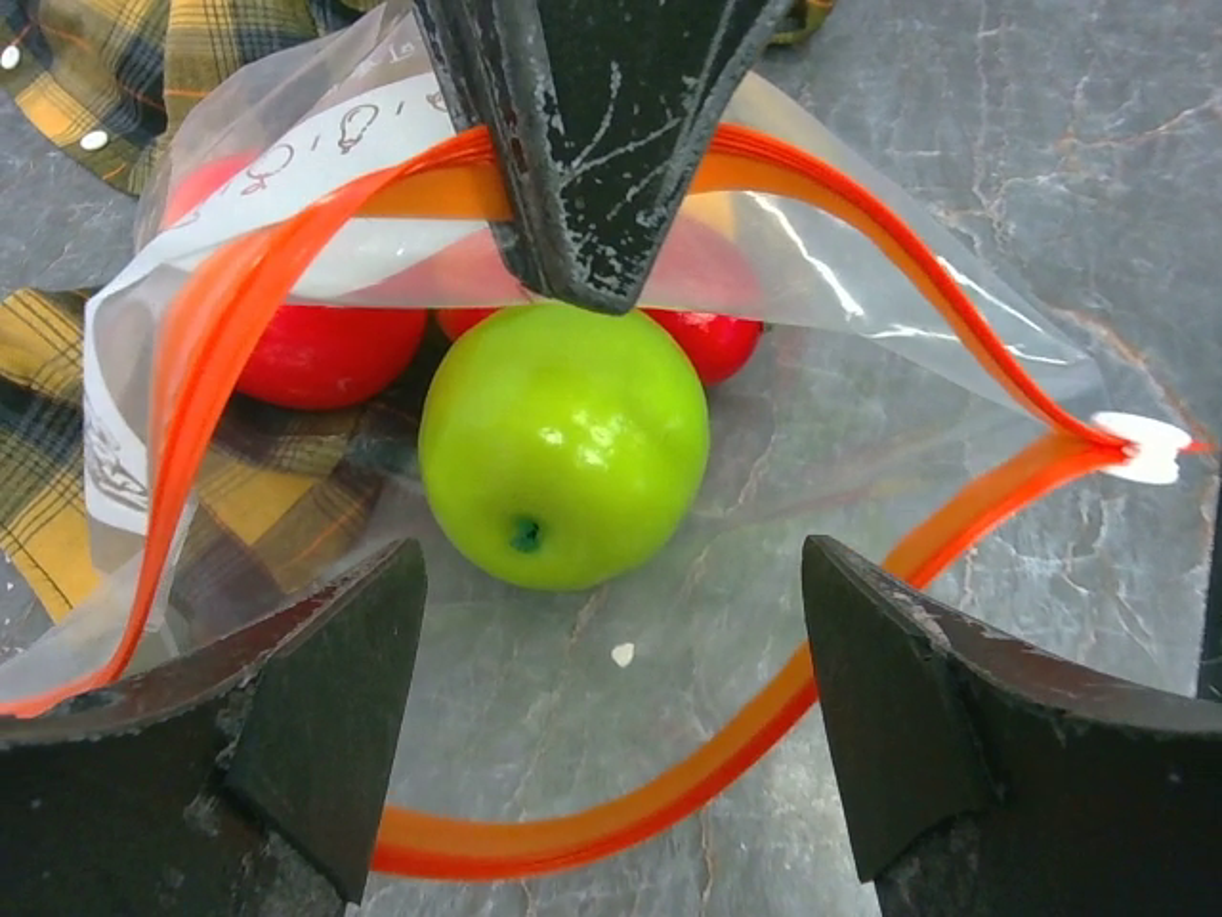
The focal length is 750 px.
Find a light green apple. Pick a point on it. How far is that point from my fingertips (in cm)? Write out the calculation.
Where the fingertips would meet: pixel (610, 553), depth ≈ 14.9 cm
Light green apple: pixel (566, 415), depth ≈ 17.3 cm
Ahead = object depth - fingertip depth = 17.3 - 14.9 = 2.4 cm
Right of the fingertips ≈ -1.1 cm
Down from the fingertips ≈ -2.9 cm
Total distance = sqrt(ahead^2 + right^2 + down^2) = sqrt(2.4^2 + (-1.1)^2 + (-2.9)^2) = 3.9 cm
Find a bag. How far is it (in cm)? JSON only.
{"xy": [909, 405], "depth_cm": 25.9}
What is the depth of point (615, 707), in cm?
21.2
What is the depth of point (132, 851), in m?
0.061
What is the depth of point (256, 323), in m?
0.072
